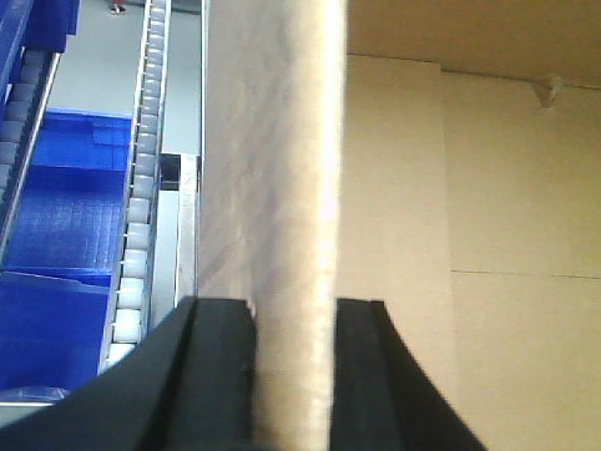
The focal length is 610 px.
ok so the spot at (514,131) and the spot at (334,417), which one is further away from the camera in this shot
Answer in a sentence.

Comparing the spot at (514,131) with the spot at (334,417), the object at greater depth is the spot at (514,131).

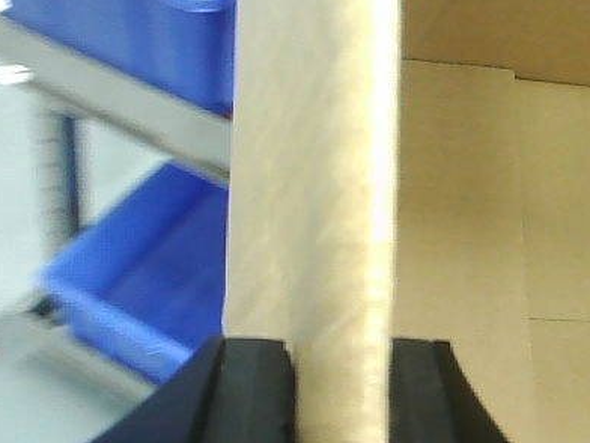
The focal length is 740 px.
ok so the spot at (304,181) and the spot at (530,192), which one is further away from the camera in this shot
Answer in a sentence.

Comparing the spot at (304,181) with the spot at (530,192), the object at greater depth is the spot at (530,192).

